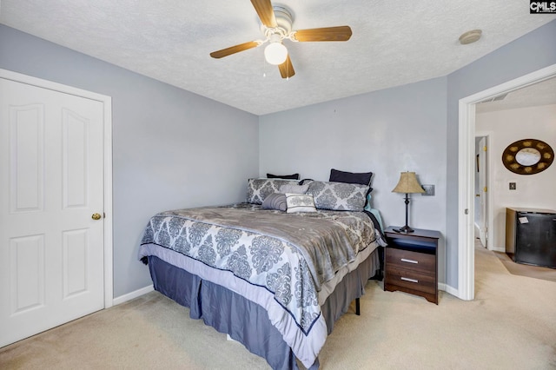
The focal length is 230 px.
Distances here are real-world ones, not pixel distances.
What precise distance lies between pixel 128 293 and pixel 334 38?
3046 mm

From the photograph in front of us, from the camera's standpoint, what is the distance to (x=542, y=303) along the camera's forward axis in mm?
2291

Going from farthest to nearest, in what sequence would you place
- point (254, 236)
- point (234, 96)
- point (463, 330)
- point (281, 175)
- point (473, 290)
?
point (281, 175), point (234, 96), point (473, 290), point (463, 330), point (254, 236)

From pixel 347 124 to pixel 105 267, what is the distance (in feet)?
11.0

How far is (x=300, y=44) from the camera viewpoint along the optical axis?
1.98m

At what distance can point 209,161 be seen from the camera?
10.9 ft

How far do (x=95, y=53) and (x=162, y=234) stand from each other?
1822mm

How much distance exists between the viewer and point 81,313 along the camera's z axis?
7.01 feet

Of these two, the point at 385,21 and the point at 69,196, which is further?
the point at 69,196

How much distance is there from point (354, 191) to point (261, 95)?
5.91ft

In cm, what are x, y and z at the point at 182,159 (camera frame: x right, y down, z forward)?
(-124, -33, 296)

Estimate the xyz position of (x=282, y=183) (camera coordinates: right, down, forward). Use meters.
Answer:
(0.07, -0.02, 3.32)

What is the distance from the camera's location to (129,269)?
2.46 m

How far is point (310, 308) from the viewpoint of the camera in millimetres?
1302

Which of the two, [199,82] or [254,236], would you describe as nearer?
[254,236]

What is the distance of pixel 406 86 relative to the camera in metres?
2.85

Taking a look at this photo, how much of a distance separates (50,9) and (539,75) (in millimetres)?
3571

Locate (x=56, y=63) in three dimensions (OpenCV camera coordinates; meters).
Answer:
(-1.93, -1.06, 2.00)

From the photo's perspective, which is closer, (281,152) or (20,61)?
(20,61)

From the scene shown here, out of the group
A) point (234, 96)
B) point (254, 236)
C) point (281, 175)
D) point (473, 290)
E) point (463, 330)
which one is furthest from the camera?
point (281, 175)

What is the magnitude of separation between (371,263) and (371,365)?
107cm

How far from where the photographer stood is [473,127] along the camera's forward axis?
2432 millimetres

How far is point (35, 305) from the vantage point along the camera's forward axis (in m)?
1.90
